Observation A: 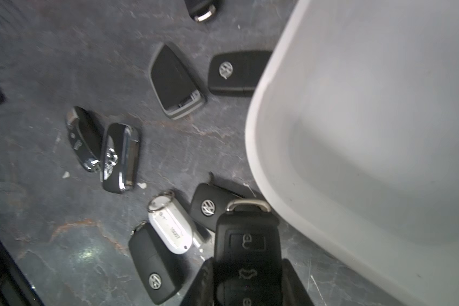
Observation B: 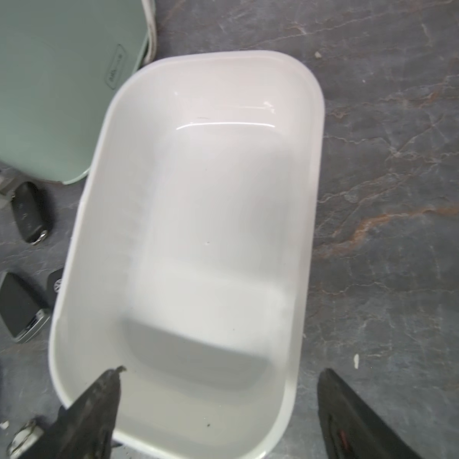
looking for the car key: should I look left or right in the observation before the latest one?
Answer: left
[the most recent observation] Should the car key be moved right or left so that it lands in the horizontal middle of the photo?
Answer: right
